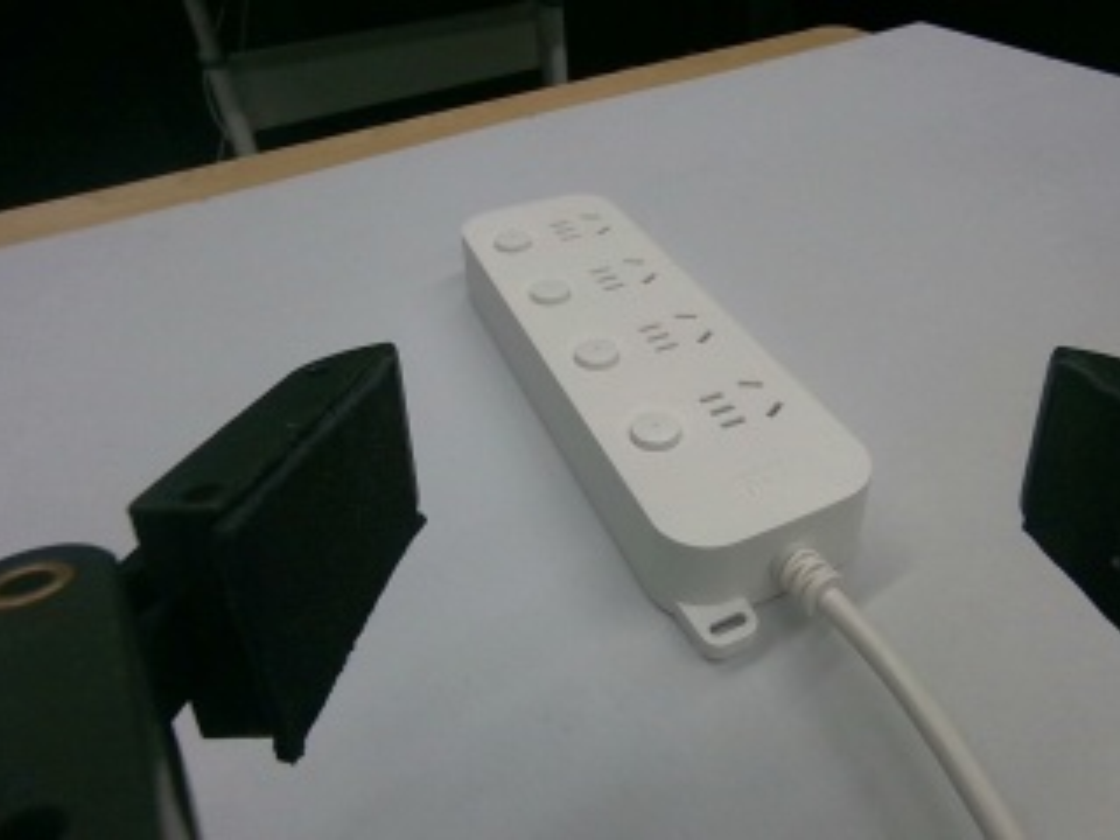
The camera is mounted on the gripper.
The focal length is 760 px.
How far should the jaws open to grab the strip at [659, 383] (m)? 0.076 metres
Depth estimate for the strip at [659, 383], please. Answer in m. 0.241 metres
